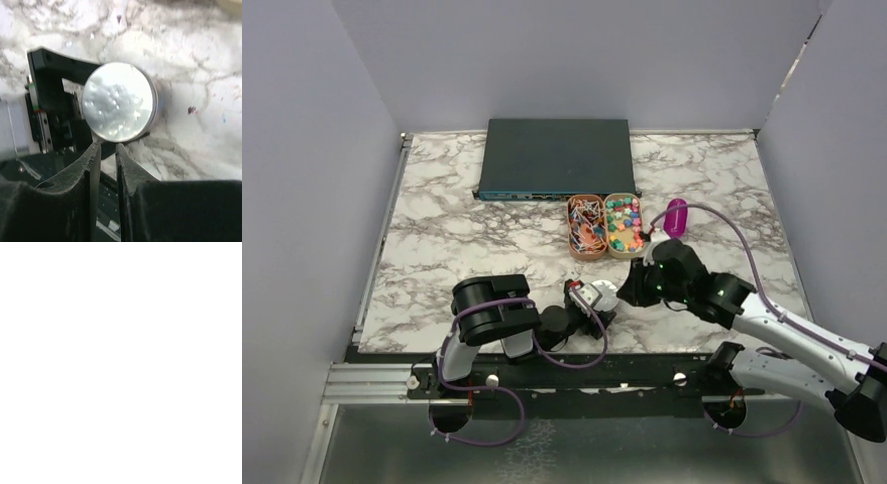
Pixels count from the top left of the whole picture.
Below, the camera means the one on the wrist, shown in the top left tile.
Measured along the approach axis, the fingertips are short of the tin seen at x=118, y=101 by 2.6 inches.
